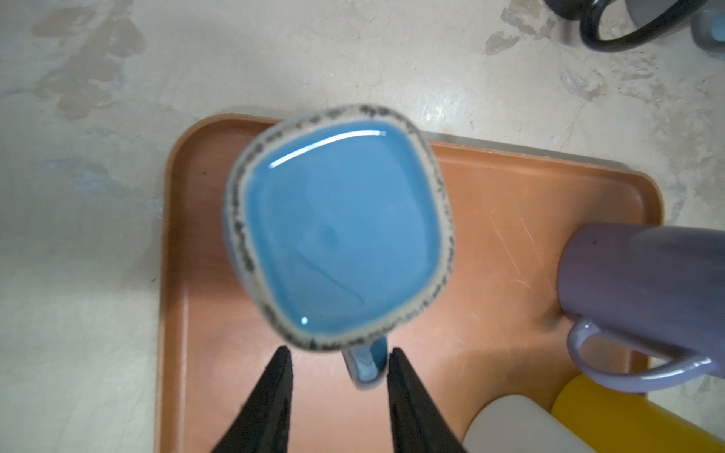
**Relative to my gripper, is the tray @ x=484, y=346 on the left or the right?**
Right

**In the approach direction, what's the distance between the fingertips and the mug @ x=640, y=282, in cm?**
6.4 cm

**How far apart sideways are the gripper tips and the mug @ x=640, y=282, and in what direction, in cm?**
18.8 cm to the right

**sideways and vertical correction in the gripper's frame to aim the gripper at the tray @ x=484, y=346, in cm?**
10.6 cm to the right, 8.0 cm down

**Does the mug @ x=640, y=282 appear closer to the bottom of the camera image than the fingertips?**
No

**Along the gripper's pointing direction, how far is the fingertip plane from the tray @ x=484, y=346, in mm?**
69 mm

